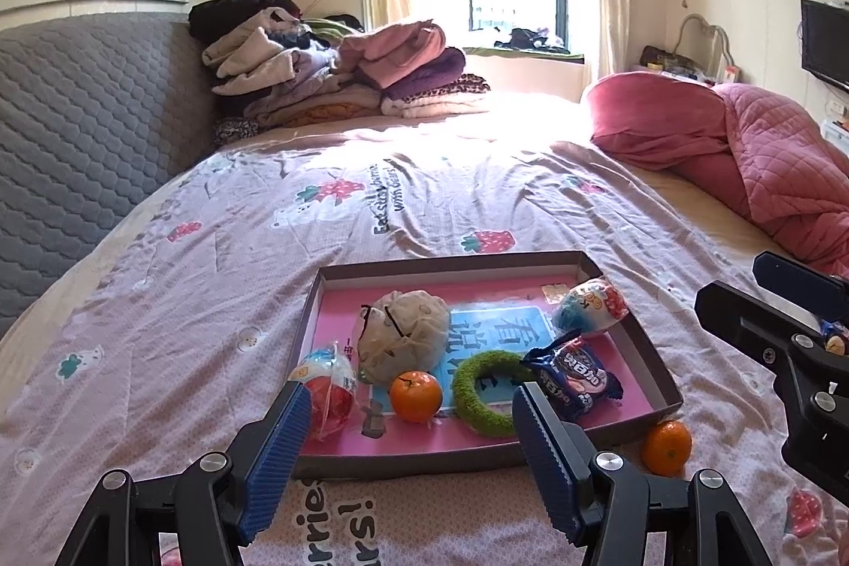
Question: With the tangerine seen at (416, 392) as the reference, is the tray seen at (502, 297) down or up on screen? Return JSON.
Answer: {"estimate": "up"}

Question: The tangerine narrower than 2 centimetres? Return JSON.
Answer: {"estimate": false}

Question: Along the camera's depth axis, is the tangerine closer or farther than the tray seen at (502, 297)? Return JSON.
Answer: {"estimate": "closer"}

